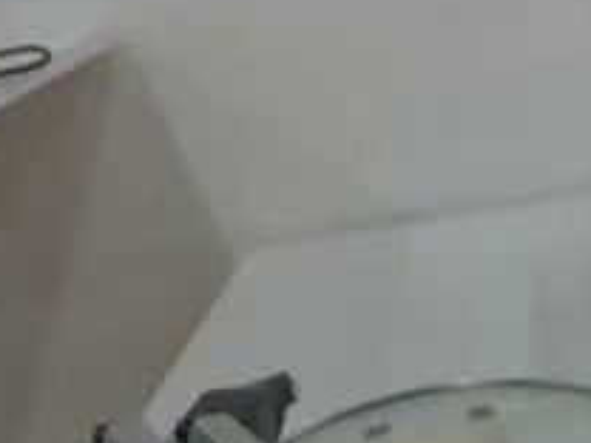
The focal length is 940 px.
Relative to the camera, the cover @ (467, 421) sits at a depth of 49.5 centimeters.
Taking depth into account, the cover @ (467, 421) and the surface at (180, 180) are 39.9 centimeters apart.
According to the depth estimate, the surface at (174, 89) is 78.8 centimeters from the camera.
